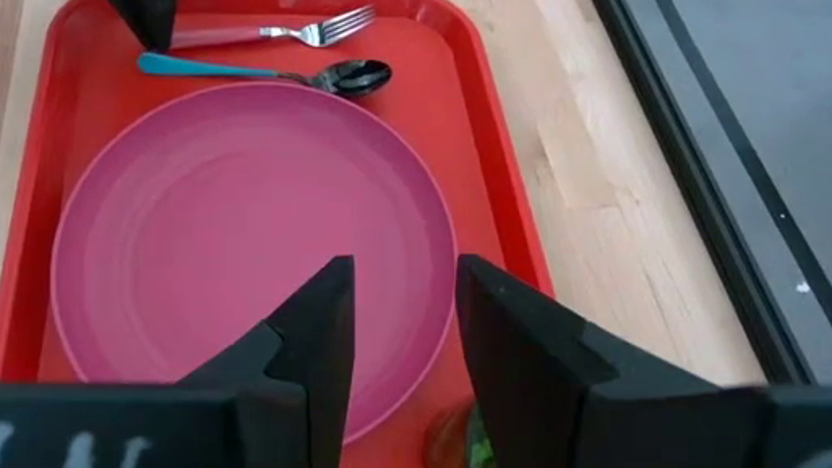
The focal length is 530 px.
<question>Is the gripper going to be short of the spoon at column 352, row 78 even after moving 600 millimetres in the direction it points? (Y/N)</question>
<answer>N</answer>
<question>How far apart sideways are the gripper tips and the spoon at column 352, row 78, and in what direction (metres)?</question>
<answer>left 0.011</answer>
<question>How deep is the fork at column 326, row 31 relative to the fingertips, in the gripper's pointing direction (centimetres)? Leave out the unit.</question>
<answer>37.4</answer>
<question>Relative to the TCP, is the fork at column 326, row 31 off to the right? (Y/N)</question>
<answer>N</answer>
